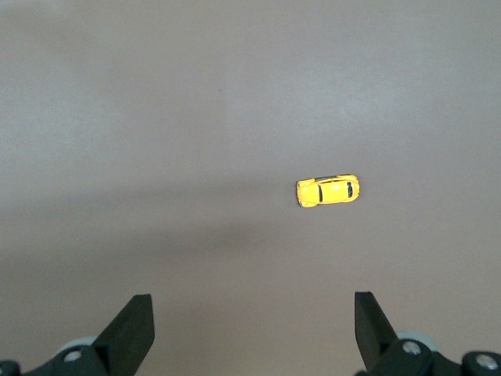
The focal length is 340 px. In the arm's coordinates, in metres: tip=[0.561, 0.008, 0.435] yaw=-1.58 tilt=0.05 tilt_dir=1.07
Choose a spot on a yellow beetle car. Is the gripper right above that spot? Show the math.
Yellow beetle car: at (334, 189)
Going straight down, the gripper lands at: (281, 182)
Gap right in the picture: about 0.091 m
Gap up in the picture: about -0.010 m
Picture right, in the arm's axes = (cos(yaw), sin(yaw)) = (cos(-1.58), sin(-1.58)) = (-0.009, -1.000)
Picture up, in the arm's axes = (-sin(yaw), cos(yaw)) = (1.000, -0.009)
Move = gap right * picture right + gap up * picture up = 0.091 * (-0.009, -1.000) + (-0.010) * (1.000, -0.009) = (-0.011, -0.091) m
New position = tip + move = (0.561, 0.008) + (-0.011, -0.091) = (0.550, -0.083) m
Length of the move = sqrt((-0.011)^2 + (-0.091)^2) = 0.092 m
Lined up (within 0.02 m)? 0.092 >= 0.02, so no
